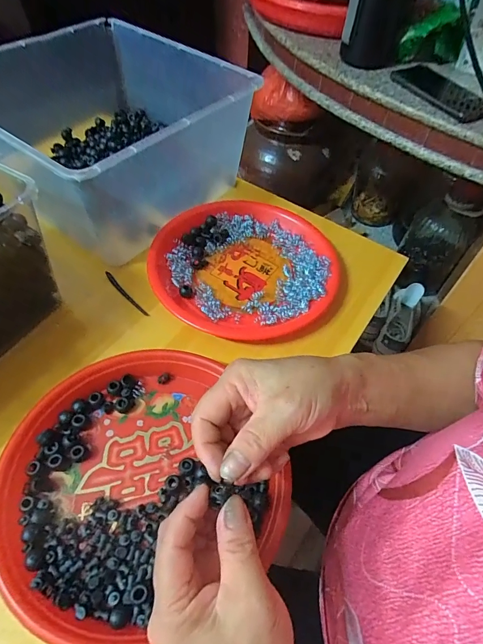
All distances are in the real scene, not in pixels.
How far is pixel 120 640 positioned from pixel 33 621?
6.0 centimetres

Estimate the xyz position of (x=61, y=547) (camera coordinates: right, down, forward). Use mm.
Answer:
(-142, 179, 284)

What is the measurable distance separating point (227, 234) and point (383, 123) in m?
0.366

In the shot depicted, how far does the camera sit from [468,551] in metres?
0.180

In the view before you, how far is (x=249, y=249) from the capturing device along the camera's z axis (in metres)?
0.508

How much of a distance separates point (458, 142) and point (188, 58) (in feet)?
1.363

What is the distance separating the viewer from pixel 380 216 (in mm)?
1289

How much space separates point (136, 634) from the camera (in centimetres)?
24.4

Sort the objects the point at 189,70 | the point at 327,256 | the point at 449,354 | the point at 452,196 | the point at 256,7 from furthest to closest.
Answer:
the point at 452,196, the point at 256,7, the point at 189,70, the point at 327,256, the point at 449,354

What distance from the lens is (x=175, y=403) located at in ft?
1.206

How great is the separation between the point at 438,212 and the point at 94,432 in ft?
3.186

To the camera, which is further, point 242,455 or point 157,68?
point 157,68

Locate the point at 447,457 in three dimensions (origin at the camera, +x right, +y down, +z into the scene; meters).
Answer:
(0.124, 0.083, 0.214)

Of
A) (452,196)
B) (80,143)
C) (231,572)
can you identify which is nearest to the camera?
(231,572)

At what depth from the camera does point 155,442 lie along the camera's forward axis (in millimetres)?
343

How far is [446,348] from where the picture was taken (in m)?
0.335

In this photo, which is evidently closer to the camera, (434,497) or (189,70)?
(434,497)

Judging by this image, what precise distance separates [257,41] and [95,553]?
992mm

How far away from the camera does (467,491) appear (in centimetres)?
19.6

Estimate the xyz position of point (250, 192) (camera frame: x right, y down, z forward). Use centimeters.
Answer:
(1.6, -20.5, 61.1)

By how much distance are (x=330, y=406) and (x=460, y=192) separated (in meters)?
0.857

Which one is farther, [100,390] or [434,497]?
[100,390]

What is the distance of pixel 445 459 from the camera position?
0.214 metres
